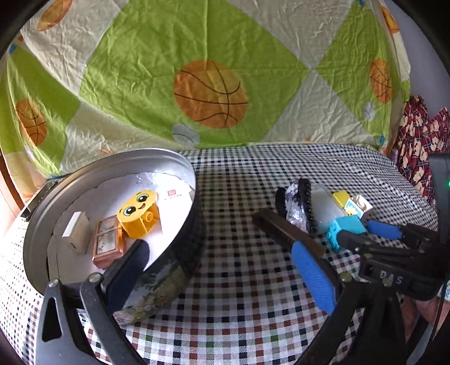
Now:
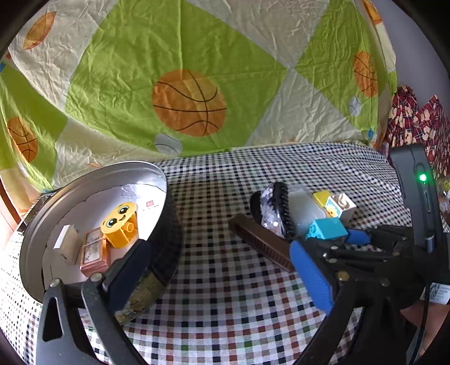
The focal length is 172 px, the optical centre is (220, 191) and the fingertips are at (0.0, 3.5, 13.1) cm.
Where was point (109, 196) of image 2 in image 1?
[123, 184]
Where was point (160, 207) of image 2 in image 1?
[185, 197]
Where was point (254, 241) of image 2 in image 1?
[280, 235]
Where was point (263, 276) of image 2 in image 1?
[288, 271]
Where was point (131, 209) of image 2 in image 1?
[151, 198]
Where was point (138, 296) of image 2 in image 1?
[163, 291]
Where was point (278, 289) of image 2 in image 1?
[301, 283]
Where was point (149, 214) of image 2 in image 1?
[171, 204]
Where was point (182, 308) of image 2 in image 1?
[206, 303]
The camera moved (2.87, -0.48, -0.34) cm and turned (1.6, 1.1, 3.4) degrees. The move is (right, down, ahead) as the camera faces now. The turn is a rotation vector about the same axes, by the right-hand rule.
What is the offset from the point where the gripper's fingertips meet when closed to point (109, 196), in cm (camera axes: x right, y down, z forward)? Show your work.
Same point in image 1: (123, 184)
Lens distortion: too large to triangulate
Depth by eye ≈ 28.5 cm
Right of the camera ≈ -21.4 cm
Down from the camera ≈ 0.9 cm
From the fingertips = (right, down, depth) - fingertips = (-21.4, 0.9, 28.5) - (0.0, 3.5, 13.1) = (-21.4, -2.6, 15.4) cm
If I closed now, would that point be between the fingertips? no
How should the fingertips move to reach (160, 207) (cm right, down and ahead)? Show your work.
Same point in image 1: (185, 197)
Lens distortion: too large to triangulate
Depth by eye ≈ 21.3 cm
Right of the camera ≈ -7.8 cm
Down from the camera ≈ 2.1 cm
From the fingertips = (right, down, depth) - fingertips = (-7.8, 2.1, 21.3) - (0.0, 3.5, 13.1) = (-7.8, -1.4, 8.2) cm
If I closed now, would that point be between the fingertips? no
